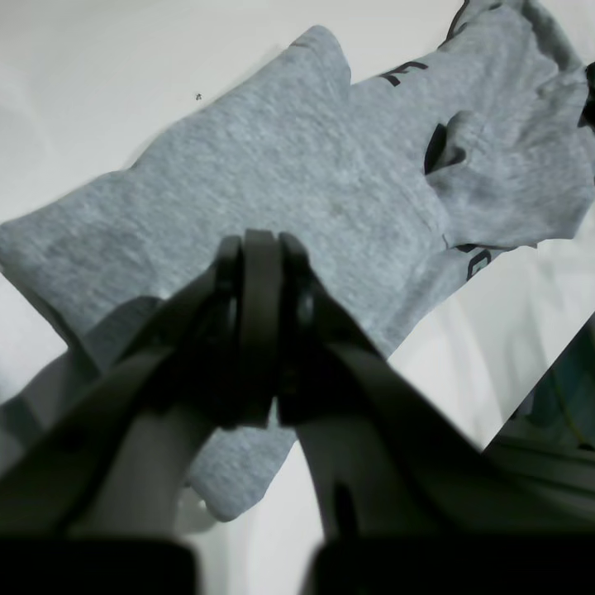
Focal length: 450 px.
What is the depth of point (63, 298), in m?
0.21
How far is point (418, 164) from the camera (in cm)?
32.3
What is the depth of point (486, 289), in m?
0.37
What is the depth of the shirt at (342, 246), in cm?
28.4
